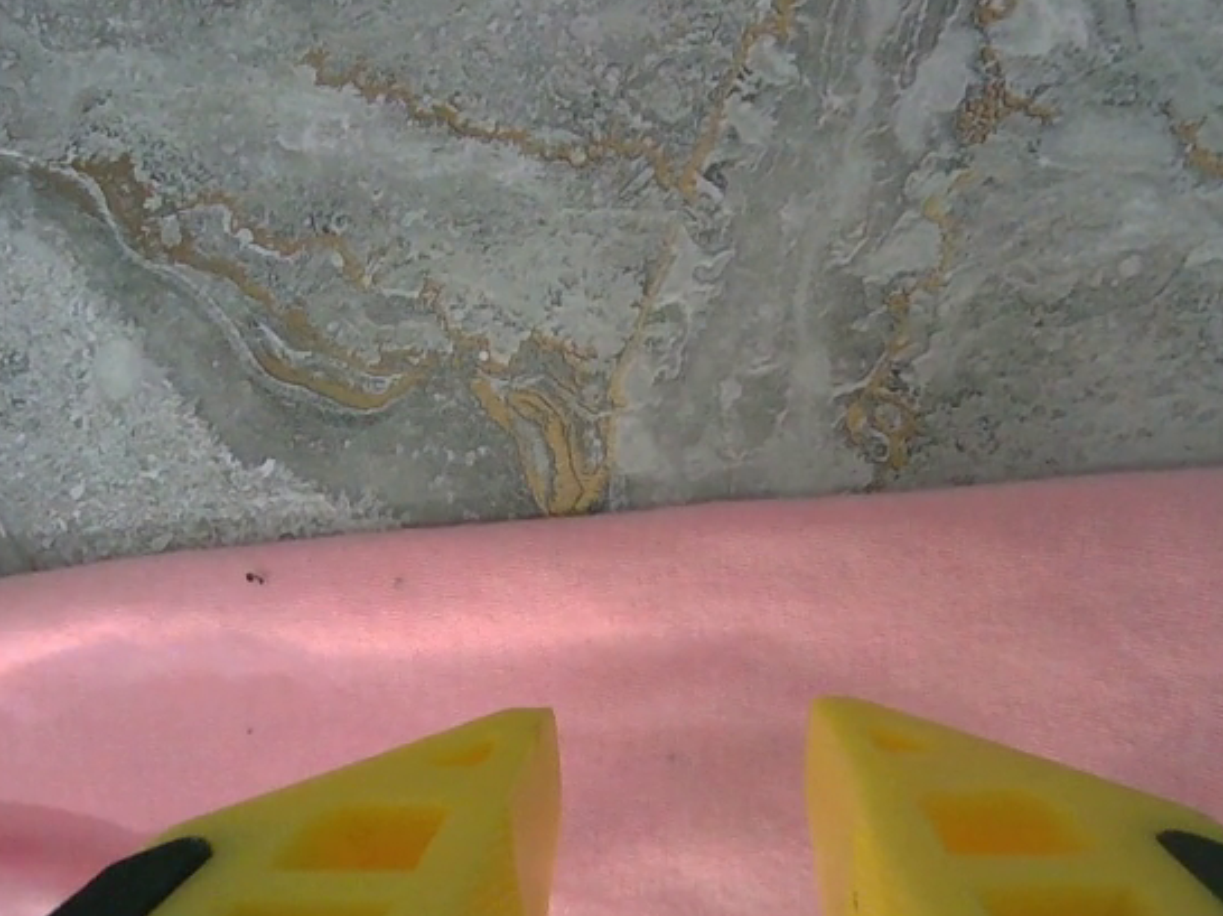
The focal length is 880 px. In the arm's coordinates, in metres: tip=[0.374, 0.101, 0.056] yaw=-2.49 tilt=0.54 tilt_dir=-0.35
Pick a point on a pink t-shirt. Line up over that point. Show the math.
Pink t-shirt: pixel (670, 592)
Going straight down, the gripper lands at: (759, 651)
Offset right in the image ≈ -0.013 m
Offset up in the image ≈ 0.009 m
Image right, in the arm's axes = (cos(yaw), sin(yaw)) = (cos(-2.49), sin(-2.49)) = (-0.795, -0.606)
Image up, in the arm's axes = (-sin(yaw), cos(yaw)) = (0.606, -0.795)
Move = offset right × image right + offset up × image up = -0.013 × (-0.795, -0.606) + 0.009 × (0.606, -0.795) = (0.016, 0.001) m
Goal = tip + move = (0.374, 0.101) + (0.016, 0.001) = (0.390, 0.102) m
Distance to move = √(0.016² + 0.001²) = 0.016 m
Lined up before moving (within 0.02 m)? 0.016 < 0.02, so yes
